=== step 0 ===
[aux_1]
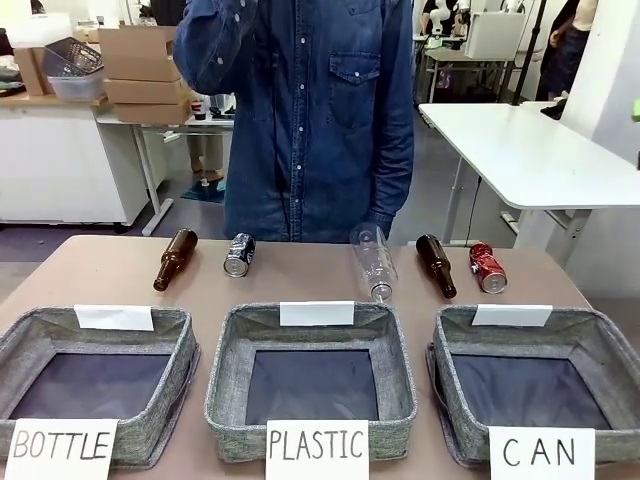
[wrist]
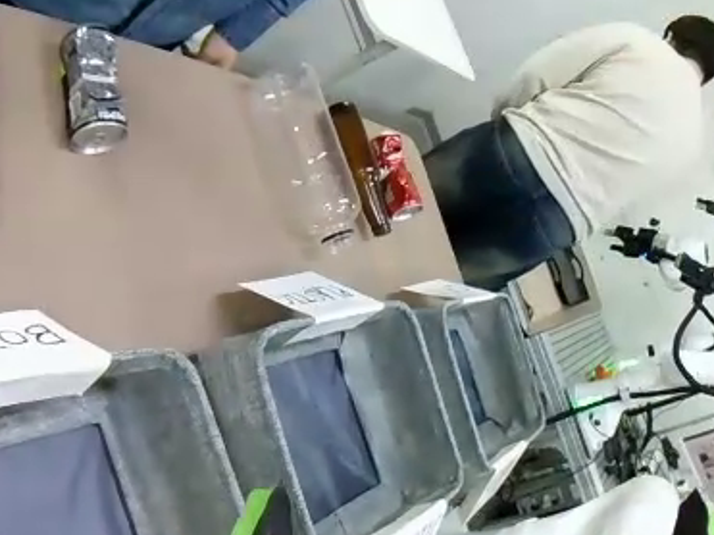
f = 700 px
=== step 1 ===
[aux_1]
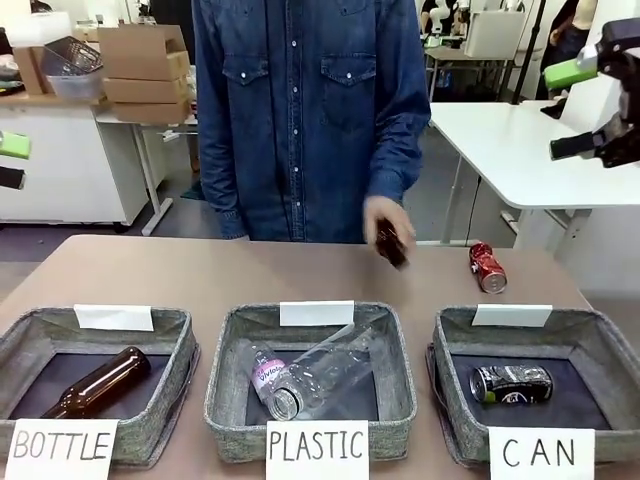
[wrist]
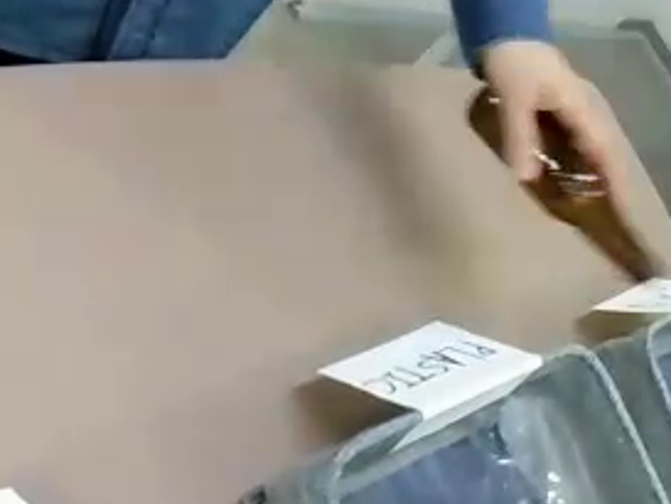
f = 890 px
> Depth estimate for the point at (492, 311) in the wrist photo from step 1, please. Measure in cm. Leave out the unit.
76.6
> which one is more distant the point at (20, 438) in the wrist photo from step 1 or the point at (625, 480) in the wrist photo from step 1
point at (625, 480) in the wrist photo from step 1
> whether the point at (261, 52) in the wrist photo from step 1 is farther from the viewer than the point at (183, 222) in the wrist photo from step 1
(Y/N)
Y.
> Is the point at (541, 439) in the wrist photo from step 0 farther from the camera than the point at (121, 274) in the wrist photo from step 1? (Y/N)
Y.
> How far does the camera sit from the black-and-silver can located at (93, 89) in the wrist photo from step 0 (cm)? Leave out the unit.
57.2
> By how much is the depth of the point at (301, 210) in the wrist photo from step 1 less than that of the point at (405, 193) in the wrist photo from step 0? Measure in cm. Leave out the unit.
34.7
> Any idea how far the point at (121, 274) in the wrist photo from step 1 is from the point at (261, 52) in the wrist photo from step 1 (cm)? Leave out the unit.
171.0
